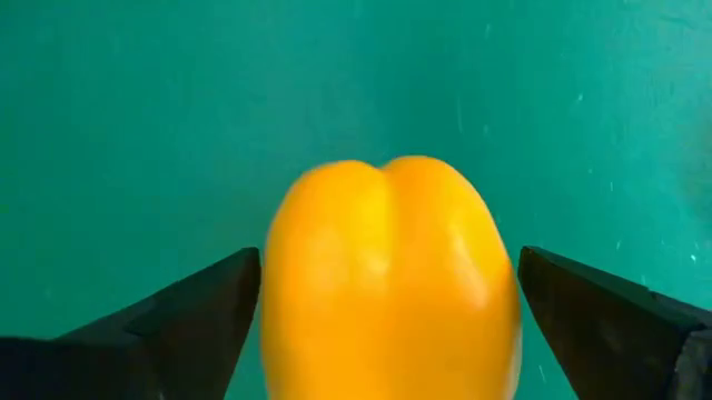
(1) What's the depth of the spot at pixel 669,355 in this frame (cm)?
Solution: 6.1 cm
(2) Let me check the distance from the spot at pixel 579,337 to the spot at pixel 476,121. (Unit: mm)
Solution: 105 mm
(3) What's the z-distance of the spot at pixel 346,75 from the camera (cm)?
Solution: 17.1 cm
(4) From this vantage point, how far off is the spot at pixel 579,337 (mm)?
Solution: 83 mm
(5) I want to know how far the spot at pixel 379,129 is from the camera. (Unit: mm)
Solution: 165 mm
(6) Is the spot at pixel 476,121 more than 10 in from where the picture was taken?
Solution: No
